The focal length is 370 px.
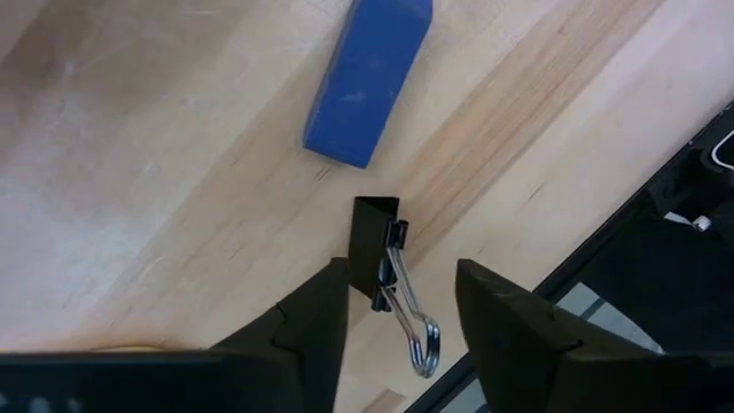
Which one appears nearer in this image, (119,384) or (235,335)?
(119,384)

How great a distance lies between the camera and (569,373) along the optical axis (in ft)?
0.181

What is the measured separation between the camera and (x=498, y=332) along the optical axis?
0.255ft

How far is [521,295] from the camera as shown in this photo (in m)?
0.080

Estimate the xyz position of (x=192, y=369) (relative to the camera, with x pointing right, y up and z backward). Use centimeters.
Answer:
(-1.7, -1.5, -3.4)

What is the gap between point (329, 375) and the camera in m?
0.079

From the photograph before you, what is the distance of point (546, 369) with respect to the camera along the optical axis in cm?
6.1

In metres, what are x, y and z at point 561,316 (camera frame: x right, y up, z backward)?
(0.036, -0.020, -0.070)

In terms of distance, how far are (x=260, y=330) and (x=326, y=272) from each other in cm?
3.1

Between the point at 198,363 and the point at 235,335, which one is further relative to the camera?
the point at 235,335

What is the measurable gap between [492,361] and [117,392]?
7.0 cm

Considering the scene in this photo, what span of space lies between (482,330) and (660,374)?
4.7 cm

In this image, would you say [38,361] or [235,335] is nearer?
[38,361]

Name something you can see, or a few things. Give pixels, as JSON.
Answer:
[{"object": "small dark binder clip", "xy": [377, 246]}, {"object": "blue block", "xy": [367, 73]}]

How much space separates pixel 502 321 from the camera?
76 mm

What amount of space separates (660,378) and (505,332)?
3.6cm

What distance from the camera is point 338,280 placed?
0.289ft

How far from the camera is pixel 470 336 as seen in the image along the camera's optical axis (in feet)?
0.305
